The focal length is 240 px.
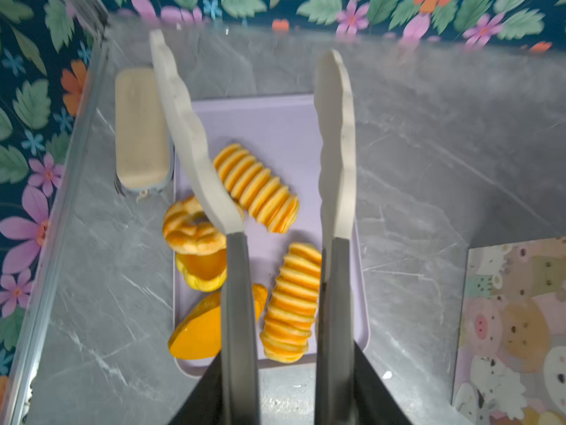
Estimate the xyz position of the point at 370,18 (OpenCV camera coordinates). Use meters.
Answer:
(0.159, -0.330, 0.429)

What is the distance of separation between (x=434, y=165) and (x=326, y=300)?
400 millimetres

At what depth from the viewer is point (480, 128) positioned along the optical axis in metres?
0.397

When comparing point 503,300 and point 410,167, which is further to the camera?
point 410,167

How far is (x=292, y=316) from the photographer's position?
0.972 ft

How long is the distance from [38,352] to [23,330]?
0.065 metres

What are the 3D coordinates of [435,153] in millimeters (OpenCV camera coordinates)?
(256, -91, 387)

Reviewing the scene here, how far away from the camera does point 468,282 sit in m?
0.337

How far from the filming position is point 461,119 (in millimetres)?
400

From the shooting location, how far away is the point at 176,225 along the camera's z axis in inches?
11.74

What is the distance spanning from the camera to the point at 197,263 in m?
0.292

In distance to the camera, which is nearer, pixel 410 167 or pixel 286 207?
pixel 286 207

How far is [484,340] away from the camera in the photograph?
288 mm

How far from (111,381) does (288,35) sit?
0.581 metres

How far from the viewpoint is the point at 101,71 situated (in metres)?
0.426

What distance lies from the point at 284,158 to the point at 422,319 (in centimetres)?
30.5

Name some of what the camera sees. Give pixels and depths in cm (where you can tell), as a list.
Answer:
- pale beige bar [141, 129]: 34.8 cm
- ring doughnut [185, 230]
- lilac tray [281, 122]: 39.4 cm
- small tart [204, 273]: 28.7 cm
- smooth orange bun [197, 331]: 28.7 cm
